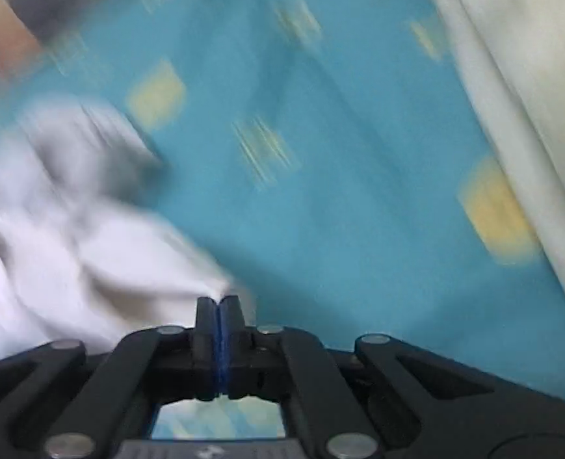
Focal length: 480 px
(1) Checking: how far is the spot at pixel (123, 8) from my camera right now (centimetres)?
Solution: 81.9 cm
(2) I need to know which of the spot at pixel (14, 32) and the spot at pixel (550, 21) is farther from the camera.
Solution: The spot at pixel (14, 32)
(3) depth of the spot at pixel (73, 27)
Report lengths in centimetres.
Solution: 82.3 cm
